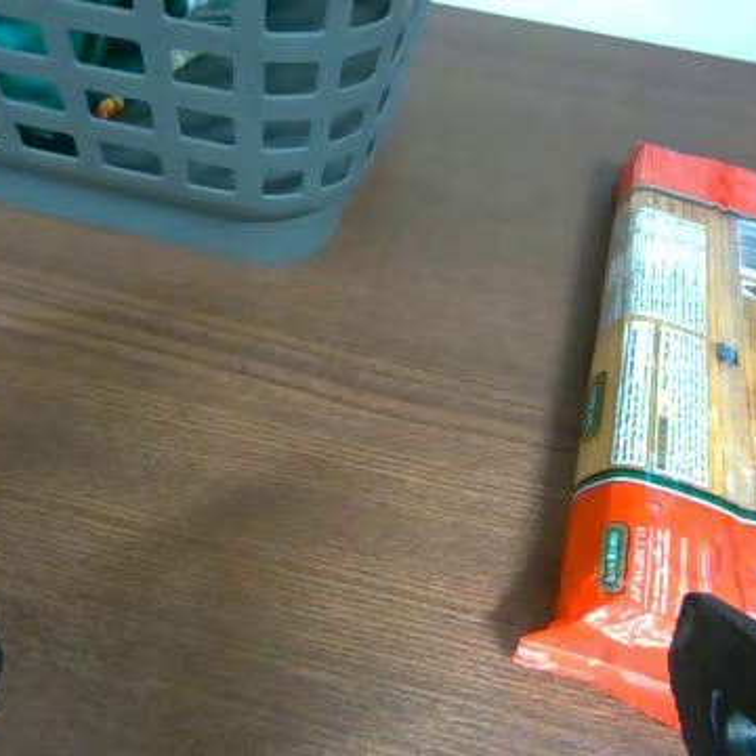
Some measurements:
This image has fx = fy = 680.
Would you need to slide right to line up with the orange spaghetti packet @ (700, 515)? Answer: yes
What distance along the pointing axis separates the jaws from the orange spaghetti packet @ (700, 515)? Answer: 0.106 meters
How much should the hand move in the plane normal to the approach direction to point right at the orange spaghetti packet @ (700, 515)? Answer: right 0.115 meters, down 0.058 meters
